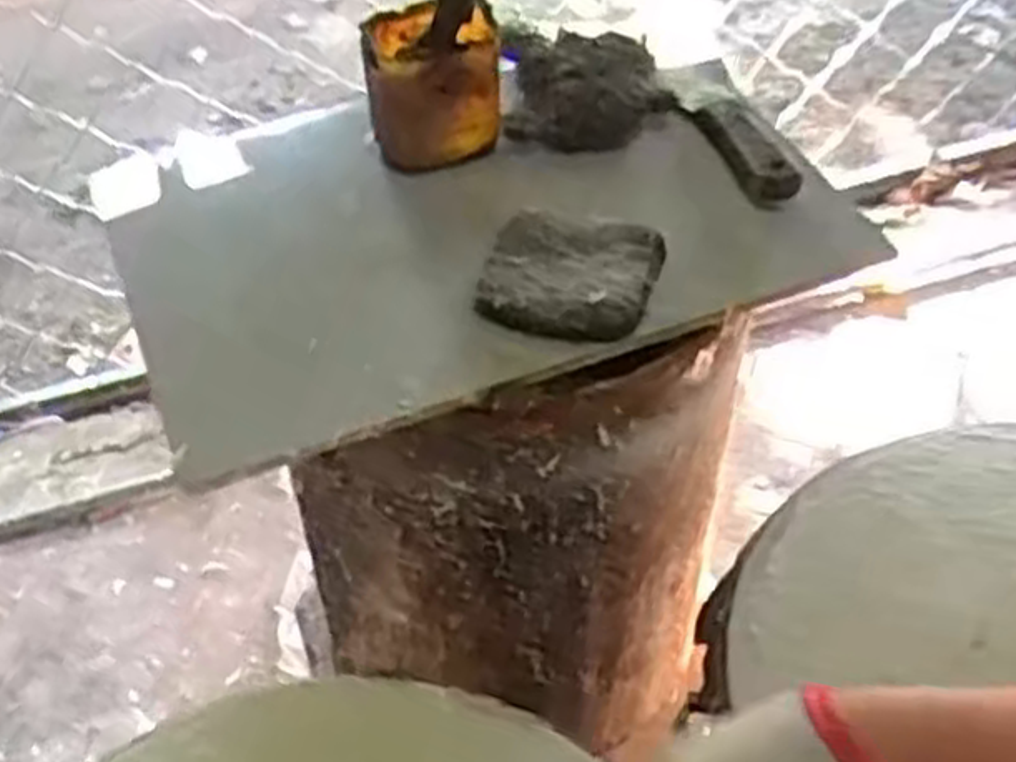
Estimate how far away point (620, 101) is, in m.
0.832
